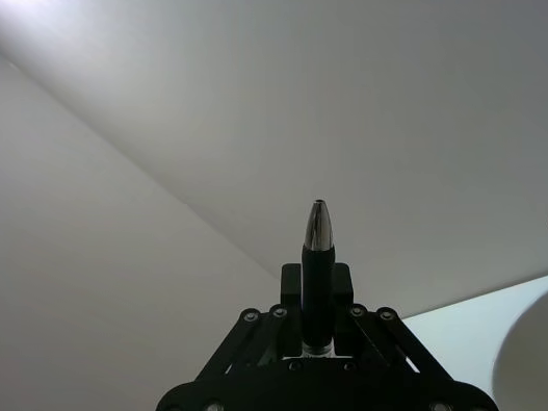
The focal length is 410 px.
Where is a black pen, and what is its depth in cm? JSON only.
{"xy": [314, 270], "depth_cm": 14.8}
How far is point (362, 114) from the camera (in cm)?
44.0
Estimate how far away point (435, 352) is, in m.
0.528
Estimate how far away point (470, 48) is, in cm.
32.2
